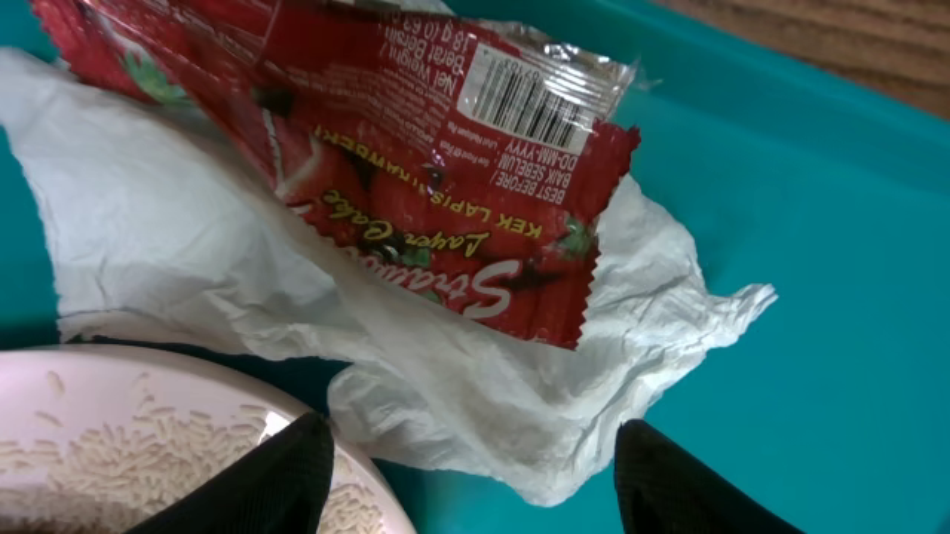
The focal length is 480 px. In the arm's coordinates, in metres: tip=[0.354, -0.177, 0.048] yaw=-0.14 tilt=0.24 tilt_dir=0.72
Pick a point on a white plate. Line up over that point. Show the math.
White plate: pixel (86, 393)
Where the gripper would land: (462, 398)
Offset right in the image ≈ -0.100 m
Offset up in the image ≈ -0.011 m
Image right, in the arm's axes = (cos(yaw), sin(yaw)) = (cos(-0.14), sin(-0.14)) = (0.990, -0.140)
Image up, in the arm's axes = (-sin(yaw), cos(yaw)) = (0.140, 0.990)
Move = offset right · image right + offset up · image up = -0.100 · (0.990, -0.140) + (-0.011) · (0.140, 0.990) = (-0.101, 0.003) m
Target = tip + move = (0.354, -0.177) + (-0.101, 0.003) = (0.253, -0.174) m
Length of the move = √((-0.101)² + 0.003²) = 0.101 m
Lined up already (within 0.02 m)? 0.101 ≥ 0.02, so no
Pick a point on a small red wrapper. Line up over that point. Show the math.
Small red wrapper: pixel (426, 135)
Where the gripper would land: (462, 398)
Offset right in the image ≈ -0.006 m
Offset up in the image ≈ 0.058 m
Image right, in the arm's axes = (cos(yaw), sin(yaw)) = (cos(-0.14), sin(-0.14)) = (0.990, -0.140)
Image up, in the arm's axes = (-sin(yaw), cos(yaw)) = (0.140, 0.990)
Move = offset right · image right + offset up · image up = -0.006 · (0.990, -0.140) + 0.058 · (0.140, 0.990) = (0.002, 0.058) m
Target = tip + move = (0.354, -0.177) + (0.002, 0.058) = (0.356, -0.119) m
Length of the move = √(0.002² + 0.058²) = 0.058 m
Lined up already (within 0.02 m)? 0.058 ≥ 0.02, so no
